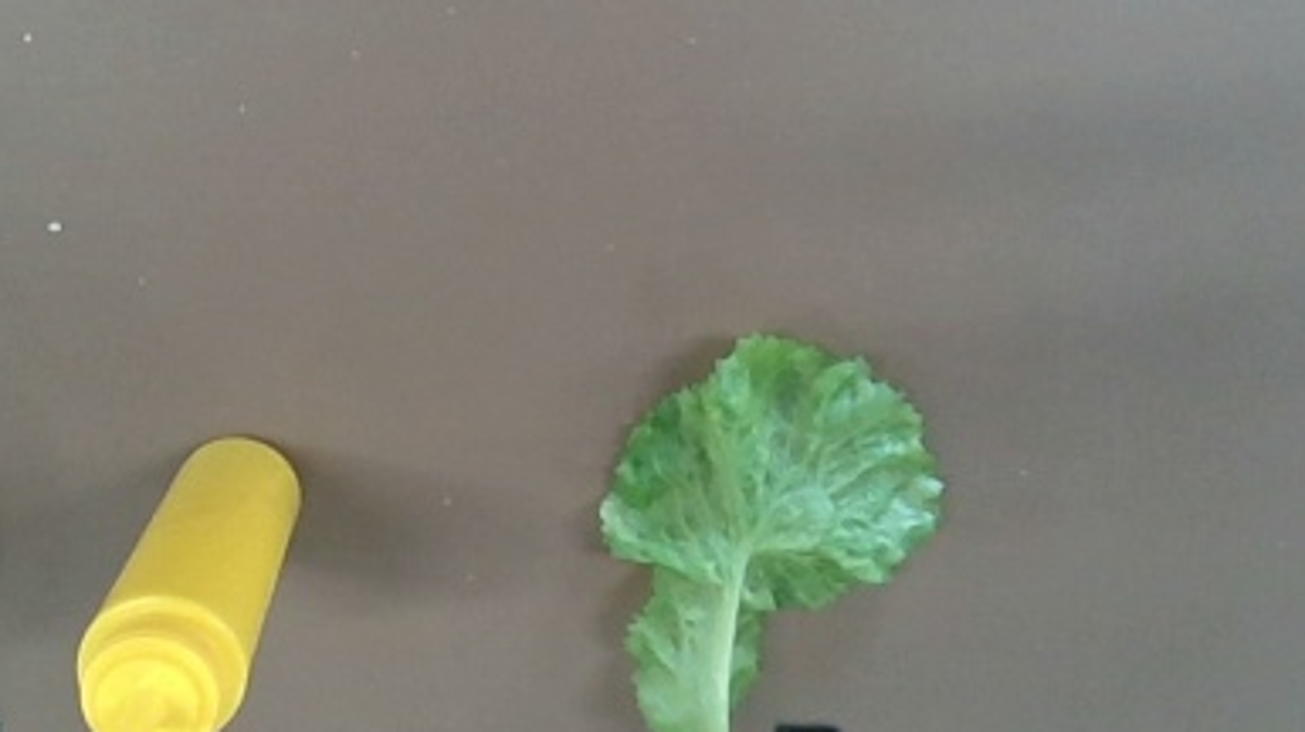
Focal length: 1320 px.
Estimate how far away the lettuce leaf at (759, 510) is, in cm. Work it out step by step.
Actual size ≈ 14.3 cm
Opposite edges: (634, 668), (870, 370)
Size in pixels = √((870 - 634)² + (668 - 370)²) = 380 px
Distance from the camera = focal length · actual size / size in pixels = 1320 · 14.3 / 380 = 49.7 cm
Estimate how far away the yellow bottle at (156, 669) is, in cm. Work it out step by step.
Actual size ≈ 4.6 cm
Opposite edges: (78, 659), (246, 681)
Size in pixels = √((246 - 78)² + (681 - 659)²) = 169 px
Distance from the camera = focal length · actual size / size in pixels = 1320 · 4.6 / 169 = 35.9 cm
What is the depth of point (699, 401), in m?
0.482
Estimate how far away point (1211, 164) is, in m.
0.467
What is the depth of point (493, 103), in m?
0.463
